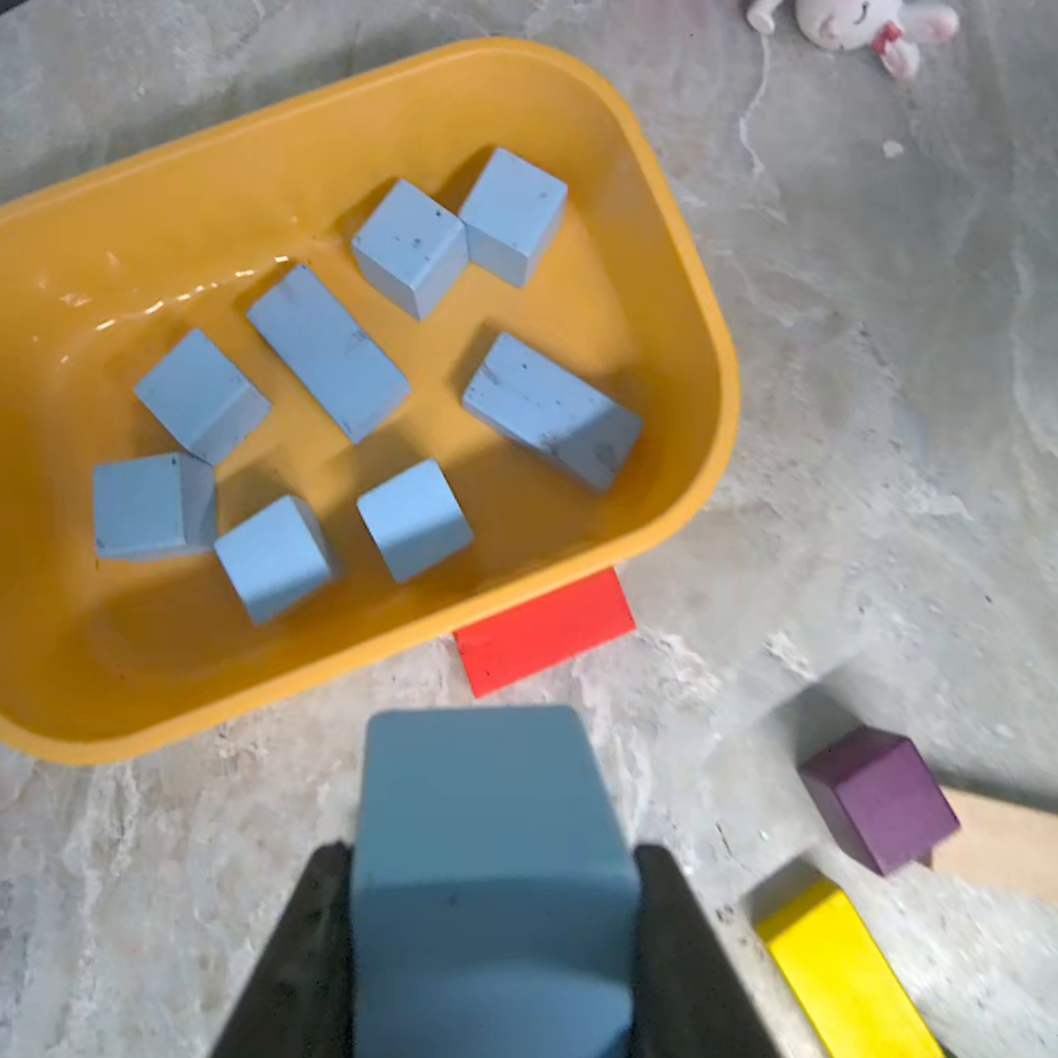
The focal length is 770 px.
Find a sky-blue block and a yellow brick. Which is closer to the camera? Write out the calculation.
Sky-blue block: pixel (490, 866), depth ≈ 8.3 cm
Yellow brick: pixel (826, 952), depth ≈ 24.2 cm
Depths: 8.3 < 24.2
Closer: sky-blue block
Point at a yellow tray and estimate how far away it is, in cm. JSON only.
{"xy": [95, 657], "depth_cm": 27.3}
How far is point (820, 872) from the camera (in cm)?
26.0
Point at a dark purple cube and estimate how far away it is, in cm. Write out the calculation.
Location: (872, 785)
Edges: (831, 827), (929, 770)
Size in pixels = √((929 − 831)² + (827 − 770)²) = 113 px
Real size ≈ 3.4 cm
Distance from the camera = focal length × real size / size in pixels = 770 × 3.4 / 113 = 23.2 cm
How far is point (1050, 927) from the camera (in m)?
0.255
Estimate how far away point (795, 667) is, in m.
0.274
